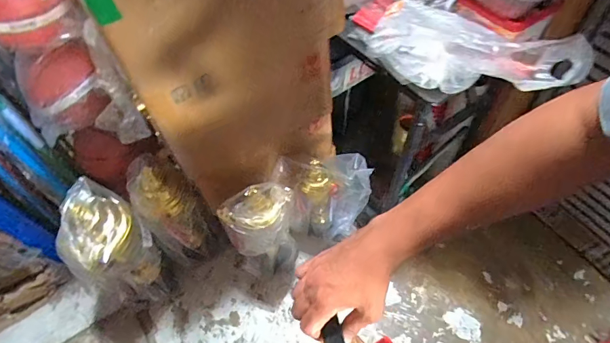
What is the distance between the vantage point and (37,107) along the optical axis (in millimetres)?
1009

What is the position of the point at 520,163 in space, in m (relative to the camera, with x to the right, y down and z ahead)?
(0.209, -0.008, 0.391)

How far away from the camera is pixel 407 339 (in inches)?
51.87

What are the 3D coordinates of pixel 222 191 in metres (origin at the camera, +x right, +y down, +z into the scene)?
(-0.251, 0.061, 1.230)

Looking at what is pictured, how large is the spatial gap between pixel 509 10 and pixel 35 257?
152.5 cm

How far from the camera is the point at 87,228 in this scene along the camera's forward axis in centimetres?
102.0

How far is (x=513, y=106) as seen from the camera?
3.973 ft

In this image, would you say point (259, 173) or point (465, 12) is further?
point (259, 173)

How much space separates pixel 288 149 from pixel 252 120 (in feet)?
0.499

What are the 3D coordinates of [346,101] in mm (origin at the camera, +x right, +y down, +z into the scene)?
(166, -279, 1603)

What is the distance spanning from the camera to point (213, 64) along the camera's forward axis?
854mm

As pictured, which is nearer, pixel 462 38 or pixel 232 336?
pixel 462 38

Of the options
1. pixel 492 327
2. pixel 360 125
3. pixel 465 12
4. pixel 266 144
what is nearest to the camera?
pixel 465 12

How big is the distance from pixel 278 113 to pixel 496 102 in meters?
0.658

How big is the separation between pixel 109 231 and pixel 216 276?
18.85 inches

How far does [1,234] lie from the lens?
3.900 feet

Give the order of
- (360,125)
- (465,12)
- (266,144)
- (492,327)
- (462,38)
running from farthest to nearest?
(360,125), (492,327), (266,144), (465,12), (462,38)

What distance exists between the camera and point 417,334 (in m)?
1.327

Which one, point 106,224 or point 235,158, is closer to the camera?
point 106,224

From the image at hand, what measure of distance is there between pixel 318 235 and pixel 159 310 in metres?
0.608

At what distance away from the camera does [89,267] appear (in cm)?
98.7

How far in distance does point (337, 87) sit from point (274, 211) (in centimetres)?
53.6

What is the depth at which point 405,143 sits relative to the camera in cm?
146.8
